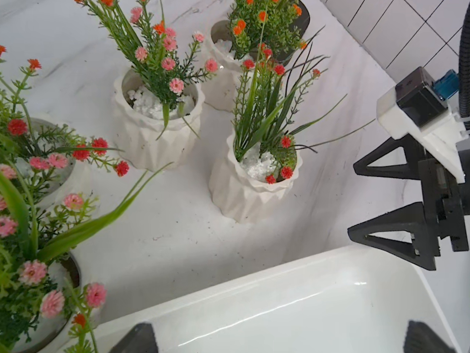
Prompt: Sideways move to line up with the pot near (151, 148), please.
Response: Left by 12.2 cm

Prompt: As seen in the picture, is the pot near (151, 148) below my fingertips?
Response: No

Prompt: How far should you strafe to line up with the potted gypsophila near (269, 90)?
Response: Left by 0.2 cm

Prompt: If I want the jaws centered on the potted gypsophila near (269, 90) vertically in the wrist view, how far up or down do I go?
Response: Up by 1.2 cm

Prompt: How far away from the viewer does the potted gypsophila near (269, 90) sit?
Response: ~29.4 cm

